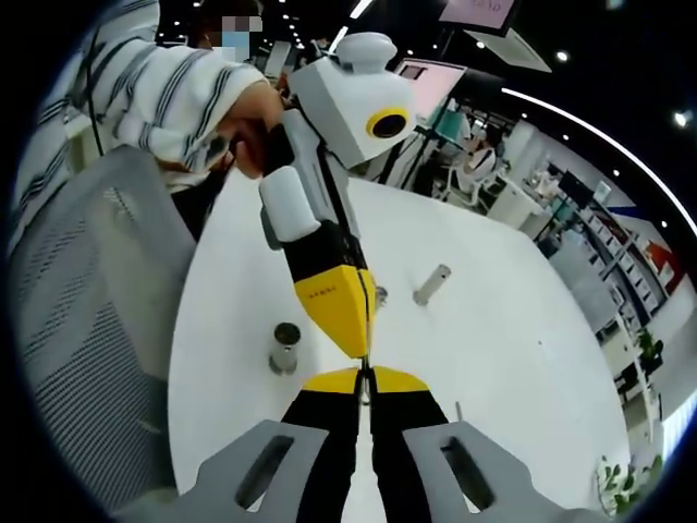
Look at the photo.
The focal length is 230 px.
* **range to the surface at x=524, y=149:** 401 cm.
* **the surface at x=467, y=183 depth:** 202 cm.
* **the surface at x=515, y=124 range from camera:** 399 cm.
